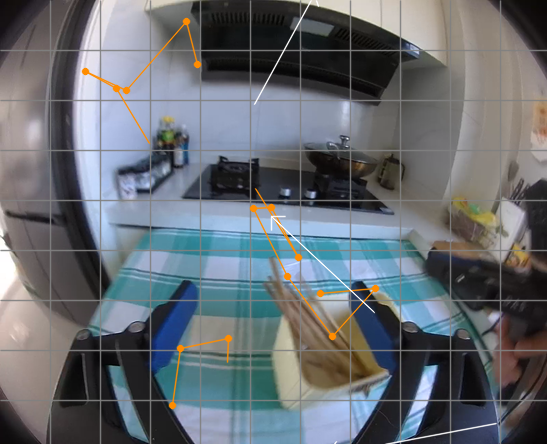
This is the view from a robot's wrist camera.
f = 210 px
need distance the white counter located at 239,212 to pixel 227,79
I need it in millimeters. 662 mm
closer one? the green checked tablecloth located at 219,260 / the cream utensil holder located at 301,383 the cream utensil holder
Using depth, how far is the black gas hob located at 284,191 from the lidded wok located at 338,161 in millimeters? 224 mm
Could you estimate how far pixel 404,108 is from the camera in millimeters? 876 mm
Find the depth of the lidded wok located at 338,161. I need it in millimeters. 686 mm
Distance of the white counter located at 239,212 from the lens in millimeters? 590 mm
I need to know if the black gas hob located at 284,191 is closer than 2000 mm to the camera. yes
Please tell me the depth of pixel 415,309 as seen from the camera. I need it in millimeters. 386 mm
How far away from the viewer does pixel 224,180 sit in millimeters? 744 mm
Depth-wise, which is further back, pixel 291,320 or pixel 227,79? pixel 227,79
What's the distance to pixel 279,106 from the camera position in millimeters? 930 mm
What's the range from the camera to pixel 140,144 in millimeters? 690 mm
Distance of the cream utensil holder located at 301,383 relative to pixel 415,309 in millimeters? 385 mm
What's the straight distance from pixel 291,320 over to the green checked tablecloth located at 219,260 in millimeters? 301 mm
